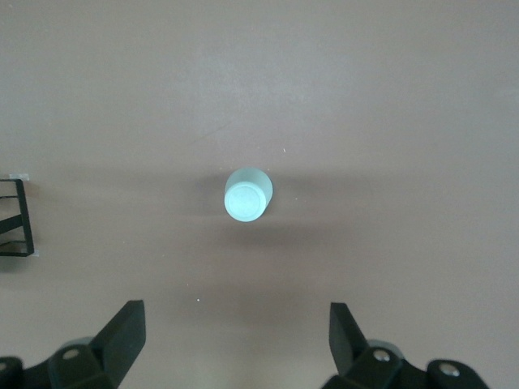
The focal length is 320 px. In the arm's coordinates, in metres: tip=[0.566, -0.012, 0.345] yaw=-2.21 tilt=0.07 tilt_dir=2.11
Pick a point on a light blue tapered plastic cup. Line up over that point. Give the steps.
Light blue tapered plastic cup: pixel (249, 190)
Going straight down, the gripper lands at: (257, 204)
Offset right in the picture: about -0.011 m
Offset up in the picture: about 0.019 m
Picture right, in the arm's axes = (cos(yaw), sin(yaw)) = (cos(-2.21), sin(-2.21)) = (-0.597, -0.803)
Picture up, in the arm's axes = (-sin(yaw), cos(yaw)) = (0.803, -0.597)
Move = offset right * picture right + offset up * picture up = -0.011 * (-0.597, -0.803) + 0.019 * (0.803, -0.597) = (0.022, -0.003) m
New position = tip + move = (0.566, -0.012) + (0.022, -0.003) = (0.588, -0.015) m
Length of the move = sqrt(0.022^2 + (-0.003)^2) = 0.022 m
Already lined up (within 0.02 m)? 0.022 >= 0.02, so no
